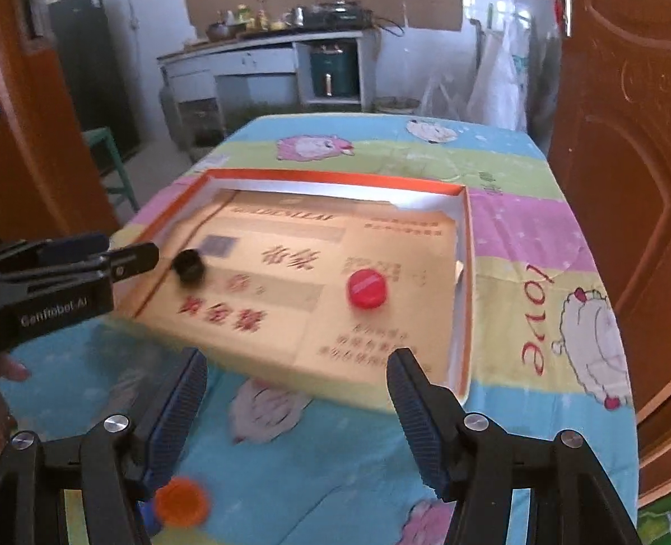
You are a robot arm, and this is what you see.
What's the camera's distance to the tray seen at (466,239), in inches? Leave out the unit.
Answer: 10.9
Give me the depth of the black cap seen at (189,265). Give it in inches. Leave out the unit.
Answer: 11.1
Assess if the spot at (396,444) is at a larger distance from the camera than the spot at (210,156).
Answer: No
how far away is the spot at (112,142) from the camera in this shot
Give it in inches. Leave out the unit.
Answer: 51.3
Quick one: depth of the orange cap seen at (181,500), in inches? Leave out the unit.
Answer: 5.8
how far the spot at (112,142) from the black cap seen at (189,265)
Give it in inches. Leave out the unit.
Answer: 59.2
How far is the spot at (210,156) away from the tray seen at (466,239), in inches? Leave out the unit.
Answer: 16.3
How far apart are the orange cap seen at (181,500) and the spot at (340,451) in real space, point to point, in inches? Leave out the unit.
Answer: 3.8
